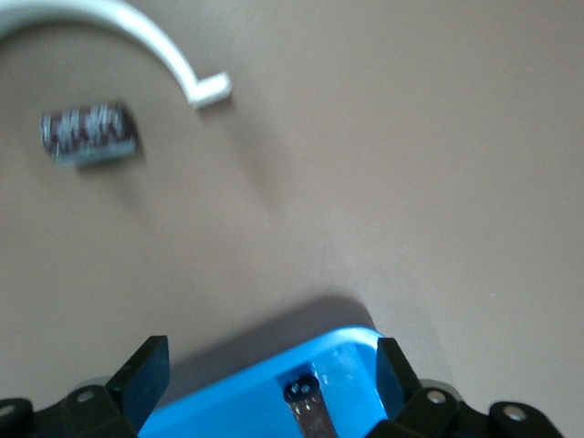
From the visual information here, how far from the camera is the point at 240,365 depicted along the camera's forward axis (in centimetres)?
28.1

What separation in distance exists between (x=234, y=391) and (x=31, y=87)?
24.1cm

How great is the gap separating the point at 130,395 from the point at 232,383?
0.143 m

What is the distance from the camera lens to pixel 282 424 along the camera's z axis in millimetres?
296

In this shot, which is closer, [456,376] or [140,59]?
[140,59]

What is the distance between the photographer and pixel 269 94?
0.787 ft

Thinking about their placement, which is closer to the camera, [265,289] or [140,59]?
[140,59]

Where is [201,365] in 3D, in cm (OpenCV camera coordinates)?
(-7.4, 11.2, 27.7)

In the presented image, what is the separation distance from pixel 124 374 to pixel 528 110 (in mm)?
309

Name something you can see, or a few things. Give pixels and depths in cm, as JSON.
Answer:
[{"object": "white curved clip", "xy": [137, 36], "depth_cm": 22.1}]

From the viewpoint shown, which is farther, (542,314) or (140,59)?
(542,314)

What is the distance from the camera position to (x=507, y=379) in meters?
0.318

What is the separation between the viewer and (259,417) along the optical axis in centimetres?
29.1

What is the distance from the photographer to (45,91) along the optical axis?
0.222m

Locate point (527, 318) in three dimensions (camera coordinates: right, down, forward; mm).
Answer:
(204, 83, 307)

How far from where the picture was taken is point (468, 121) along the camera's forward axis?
0.859ft

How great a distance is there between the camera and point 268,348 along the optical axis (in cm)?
28.1

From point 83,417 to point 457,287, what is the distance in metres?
0.275
